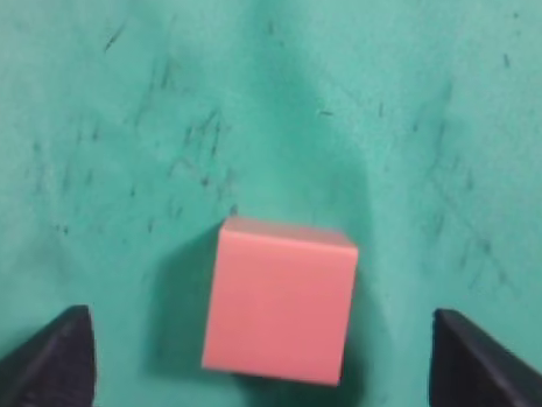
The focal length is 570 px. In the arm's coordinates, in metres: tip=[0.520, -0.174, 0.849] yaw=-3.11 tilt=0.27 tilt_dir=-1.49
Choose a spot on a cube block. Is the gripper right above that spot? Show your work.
Cube block: pixel (280, 302)
Spot straight below the gripper: (259, 305)
Gap right in the picture: about 0.005 m
Gap up in the picture: about 0.001 m
Picture right, in the arm's axes = (cos(yaw), sin(yaw)) = (cos(-3.11), sin(-3.11)) = (-1.000, -0.032)
Picture up, in the arm's axes = (-sin(yaw), cos(yaw)) = (0.032, -1.000)
Move = gap right * picture right + gap up * picture up = 0.005 * (-1.000, -0.032) + 0.001 * (0.032, -1.000) = (-0.005, -0.001) m
New position = tip + move = (0.520, -0.174) + (-0.005, -0.001) = (0.515, -0.175) m
Length of the move = sqrt((-0.005)^2 + (-0.001)^2) = 0.005 m
Lined up (within 0.02 m)? 0.005 < 0.02, so yes
